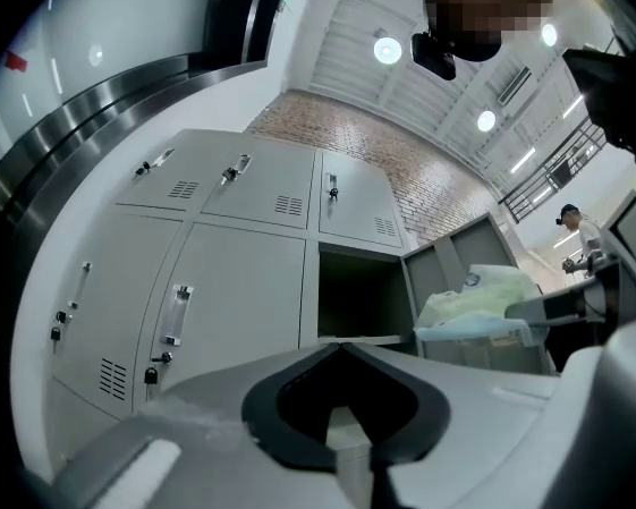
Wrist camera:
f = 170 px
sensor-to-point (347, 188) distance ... 53.0 centimeters
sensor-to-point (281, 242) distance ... 36.8 centimeters
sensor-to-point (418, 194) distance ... 144.6 centimeters
